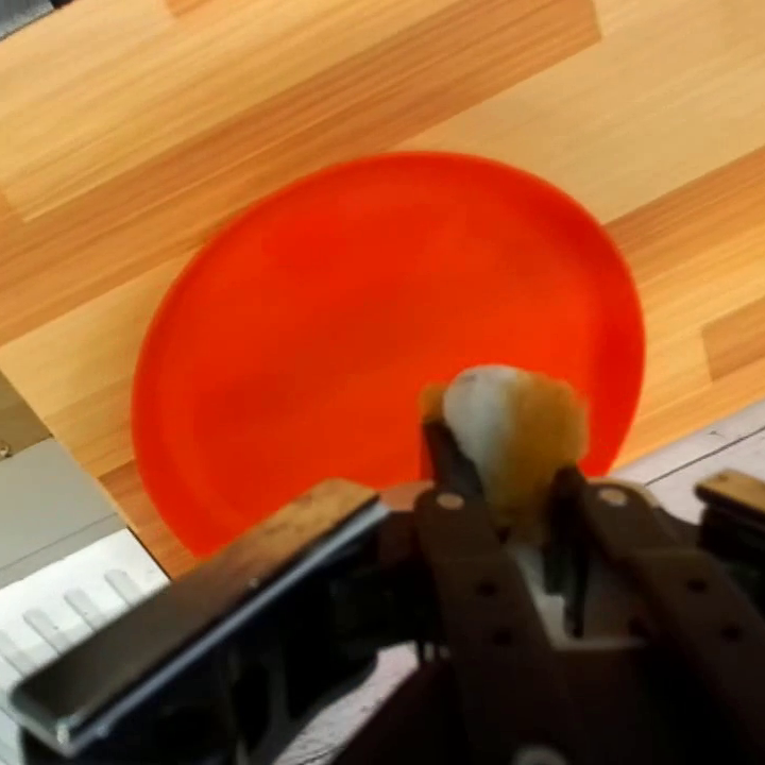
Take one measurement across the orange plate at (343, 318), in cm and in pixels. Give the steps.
Real size ≈ 16.9 cm
Opposite edges: (133, 388), (633, 283)
Size in the image = √((633 - 133)² + (388 - 283)²) = 511 px
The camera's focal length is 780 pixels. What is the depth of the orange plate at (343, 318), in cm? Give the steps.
Distance = focal length · real size / size in the image = 780 · 16.9 / 511 = 25.8 cm
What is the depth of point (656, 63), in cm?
25.0
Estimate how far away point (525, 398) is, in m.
0.154
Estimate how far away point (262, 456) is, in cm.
28.7
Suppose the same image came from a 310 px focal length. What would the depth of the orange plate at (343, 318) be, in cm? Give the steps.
Distance = focal length · real size / size in the image = 310 · 16.9 / 511 = 10.3 cm
